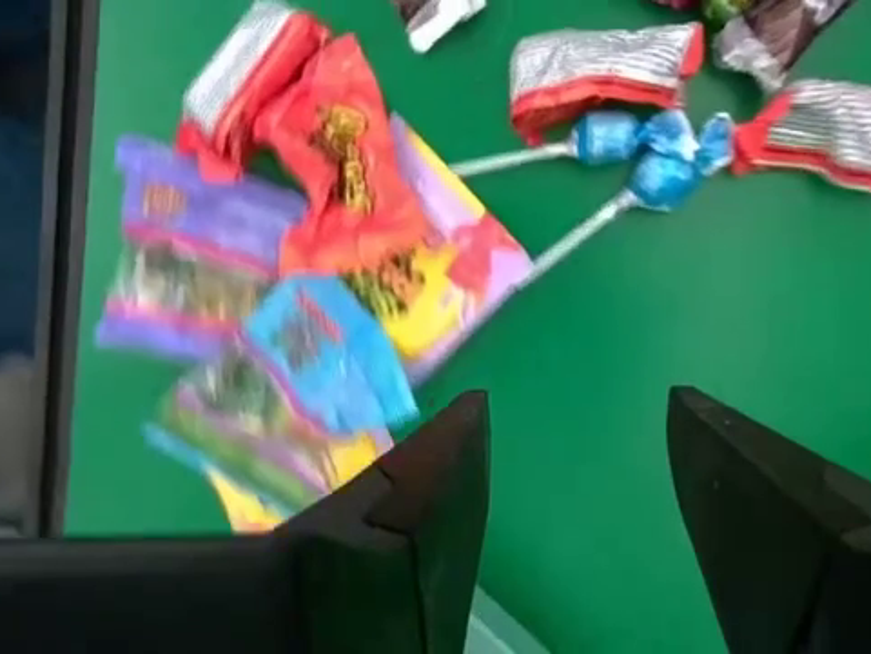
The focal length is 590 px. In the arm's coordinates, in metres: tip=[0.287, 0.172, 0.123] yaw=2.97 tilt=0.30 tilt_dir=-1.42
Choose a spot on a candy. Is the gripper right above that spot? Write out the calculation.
Candy: at (579, 69)
Where the gripper would land: (571, 351)
Gap right in the image ≈ 0.002 m
Gap up in the image ≈ 0.097 m
Image right, in the arm's axes = (cos(yaw), sin(yaw)) = (cos(2.97), sin(2.97)) = (-0.985, 0.171)
Image up, in the arm's axes = (-sin(yaw), cos(yaw)) = (-0.171, -0.985)
Move = gap right × image right + gap up × image up = 0.002 × (-0.985, 0.171) + 0.097 × (-0.171, -0.985) = (-0.019, -0.095) m
New position = tip + move = (0.287, 0.172) + (-0.019, -0.095) = (0.268, 0.077) m
Distance to move = √((-0.019)² + (-0.095)²) = 0.097 m
Lined up (within 0.02 m)? 0.097 ≥ 0.02, so no
